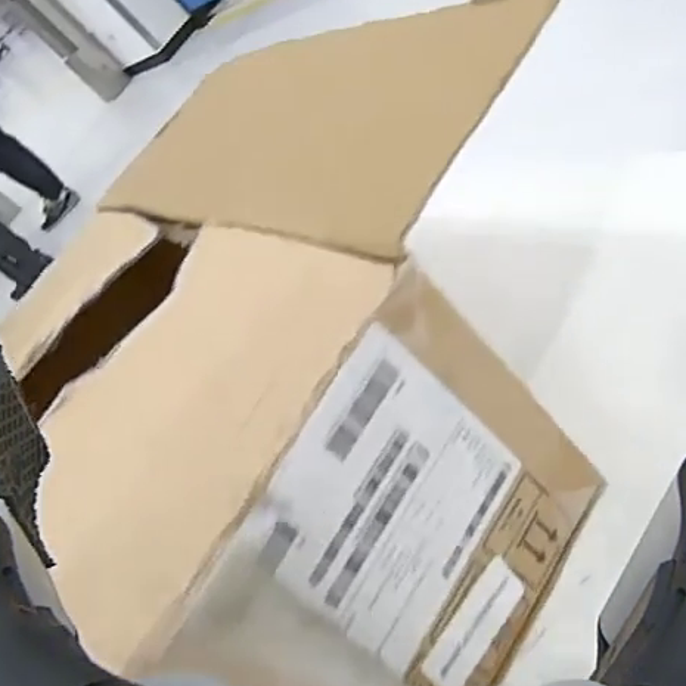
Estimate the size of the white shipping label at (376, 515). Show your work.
True size ~ 8.0 cm
Edges: (316, 609), (454, 395)
Apparent size = sqrt((454 - 316)**2 + (609 - 395)**2) = 255 px
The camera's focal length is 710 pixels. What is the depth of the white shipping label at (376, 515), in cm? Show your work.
Depth = focal length * true size / apparent size = 710 * 8.0 / 255 = 22.3 cm
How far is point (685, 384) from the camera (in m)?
0.314
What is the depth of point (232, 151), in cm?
34.8
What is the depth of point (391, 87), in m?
0.275
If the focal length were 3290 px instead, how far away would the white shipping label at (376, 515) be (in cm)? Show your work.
Depth = focal length * true size / apparent size = 3290 * 8.0 / 255 = 103.2 cm
